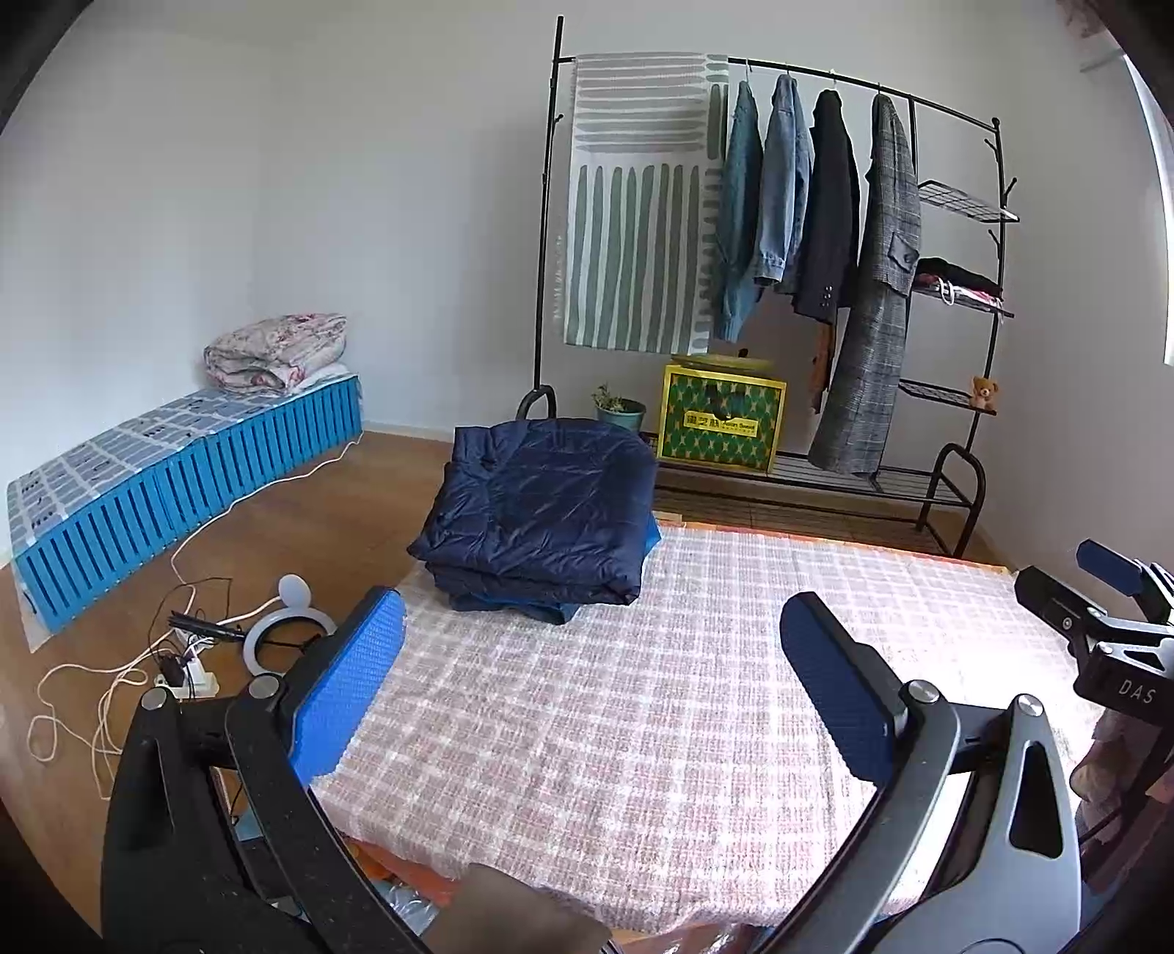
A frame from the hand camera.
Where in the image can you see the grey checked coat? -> (872,293)
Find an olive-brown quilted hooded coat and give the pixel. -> I don't see the olive-brown quilted hooded coat anywhere in the frame.
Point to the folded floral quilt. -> (274,352)
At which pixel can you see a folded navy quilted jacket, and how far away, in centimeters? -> (539,505), 55cm
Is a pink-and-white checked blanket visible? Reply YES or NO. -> YES.
